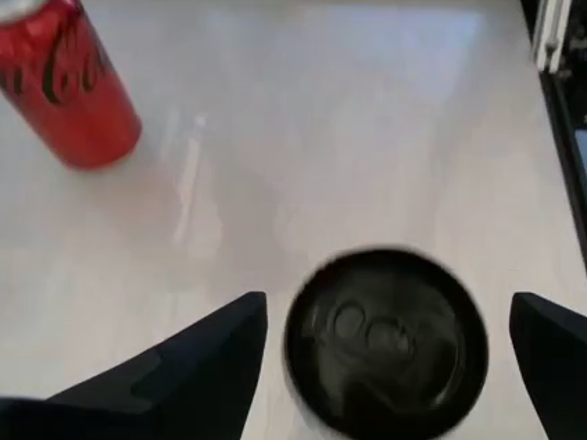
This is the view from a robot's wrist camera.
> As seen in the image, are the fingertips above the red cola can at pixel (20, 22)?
no
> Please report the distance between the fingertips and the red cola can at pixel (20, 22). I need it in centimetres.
23.9 cm
